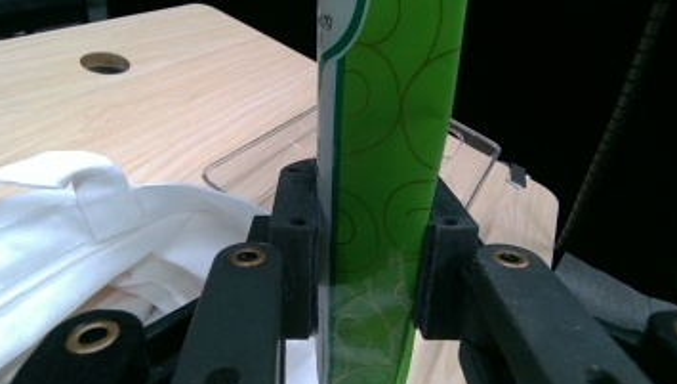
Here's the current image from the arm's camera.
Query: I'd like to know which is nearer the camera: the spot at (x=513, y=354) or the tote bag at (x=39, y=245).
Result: spot at (x=513, y=354)
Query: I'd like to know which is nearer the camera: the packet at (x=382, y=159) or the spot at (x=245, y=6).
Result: packet at (x=382, y=159)
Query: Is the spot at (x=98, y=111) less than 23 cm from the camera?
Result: No
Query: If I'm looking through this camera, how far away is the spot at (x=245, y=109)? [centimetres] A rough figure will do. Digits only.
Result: 46
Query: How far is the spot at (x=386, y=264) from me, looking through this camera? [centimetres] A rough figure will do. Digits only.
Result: 9
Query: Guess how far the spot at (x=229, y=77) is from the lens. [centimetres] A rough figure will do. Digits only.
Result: 50
